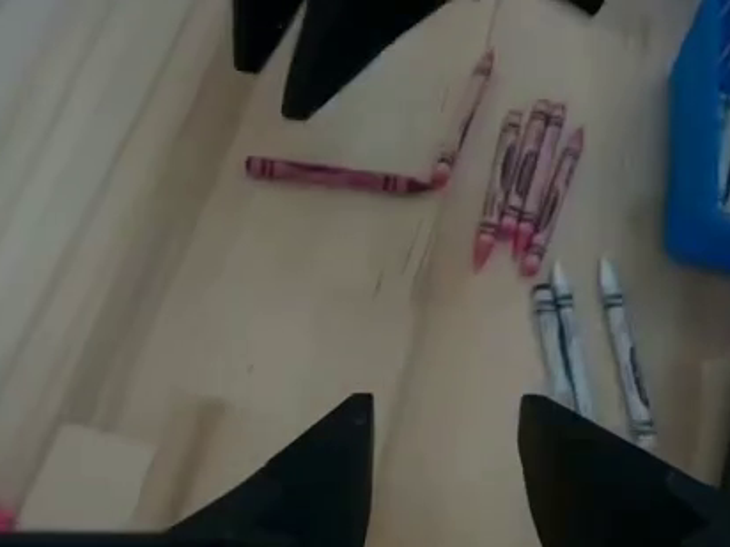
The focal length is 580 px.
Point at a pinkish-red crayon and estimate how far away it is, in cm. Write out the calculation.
Position in the image: (266, 169)
Edges: (247, 166), (430, 188)
Apparent span = √((430 − 247)² + (188 − 166)²) = 184 px
Actual span ≈ 9.2 cm
Depth = focal length × actual span / apparent span = 580 × 9.2 / 184 = 29.0 cm
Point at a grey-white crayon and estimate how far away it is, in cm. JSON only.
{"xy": [610, 284], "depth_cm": 27.9}
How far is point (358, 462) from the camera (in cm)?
8.3
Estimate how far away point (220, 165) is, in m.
0.287
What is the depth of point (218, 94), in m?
0.299
